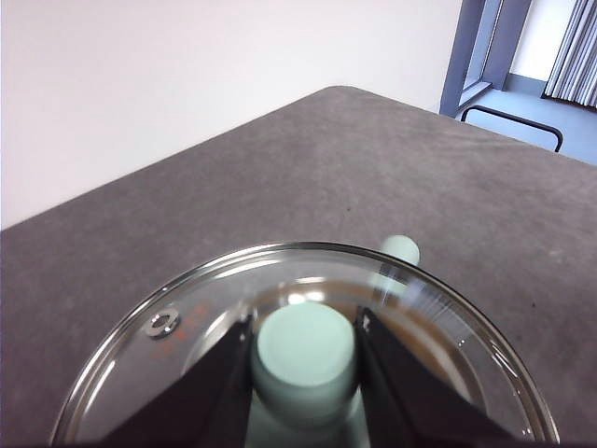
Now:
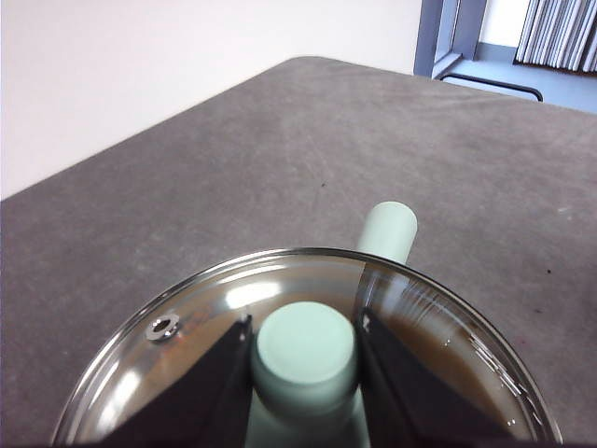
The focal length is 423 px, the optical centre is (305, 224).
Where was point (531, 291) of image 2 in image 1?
[515, 320]
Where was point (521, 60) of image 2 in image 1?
[550, 94]
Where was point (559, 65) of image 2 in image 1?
[586, 103]
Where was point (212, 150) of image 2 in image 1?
[254, 168]
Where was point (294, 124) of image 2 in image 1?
[327, 151]
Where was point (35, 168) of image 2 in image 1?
[107, 171]
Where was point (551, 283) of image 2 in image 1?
[534, 315]
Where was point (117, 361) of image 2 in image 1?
moved
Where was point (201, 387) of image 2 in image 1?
on the gripper
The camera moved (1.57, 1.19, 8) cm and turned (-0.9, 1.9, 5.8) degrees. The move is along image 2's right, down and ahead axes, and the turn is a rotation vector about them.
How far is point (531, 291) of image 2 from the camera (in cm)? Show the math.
In image 1: (515, 320)
Lens distortion: small
Without the rotation = (515, 320) rotated by (0.9, -1.9, -5.8) degrees = (505, 291)
Parallax in x = 505 - 531 = -26 px
Pixels from centre = 505 - 305 = 200 px
Depth = (focal length * move right - pixels from centre * move ahead) / parallax = (423 * 1.57 - 200 * 8) / (-26) = (664.11 - 1600) / (-26) = -935.89 / (-26) = 36.0 cm
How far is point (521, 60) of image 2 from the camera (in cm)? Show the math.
In image 1: (550, 94)
Lens distortion: small
Without the rotation = (550, 94) rotated by (0.9, -1.9, -5.8) degrees = (518, 66)
Parallax in y = 66 - 60 = 6 px, too small to triangulate
Depth ≈ 307.6 cm
